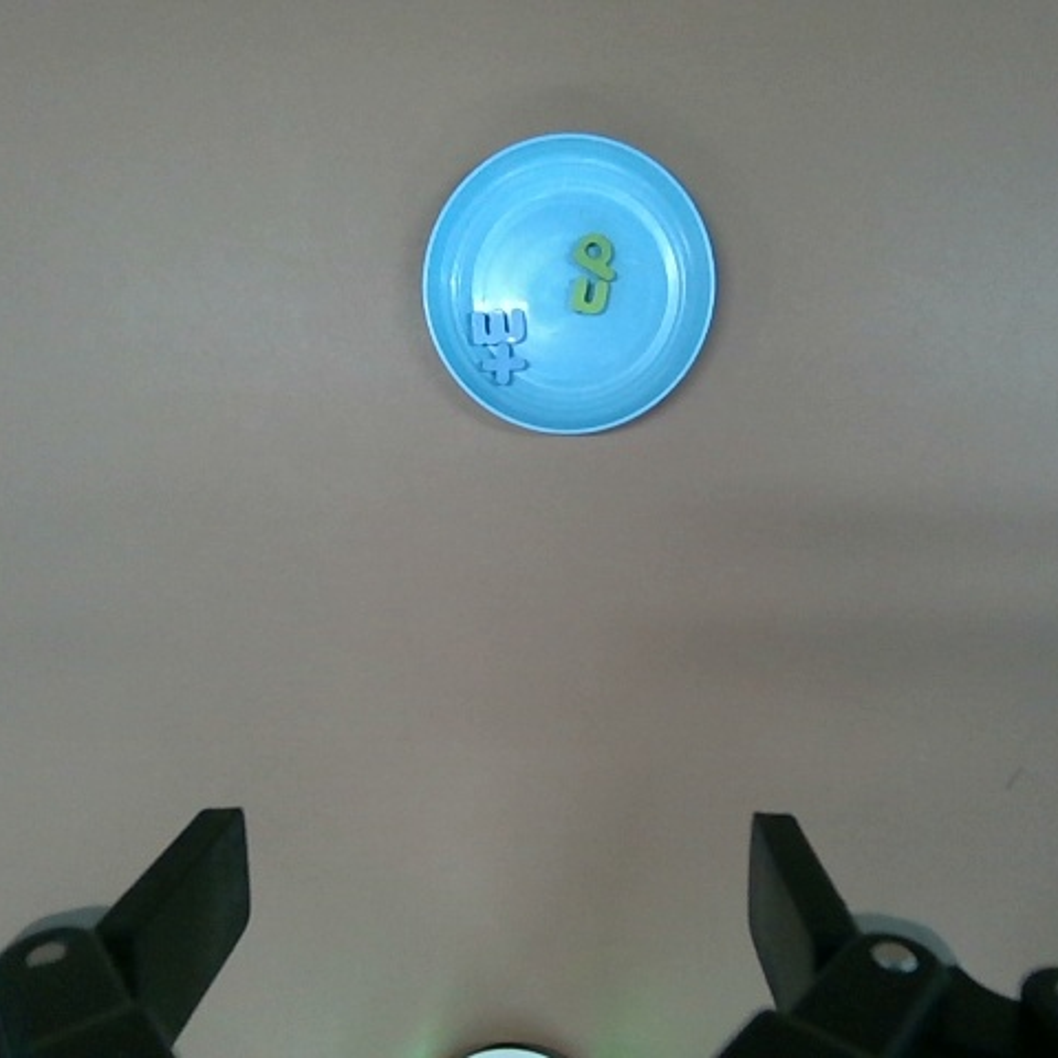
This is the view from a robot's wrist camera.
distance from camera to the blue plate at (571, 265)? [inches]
About 23.6 inches from the camera.
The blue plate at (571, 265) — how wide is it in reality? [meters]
0.200 meters or so.
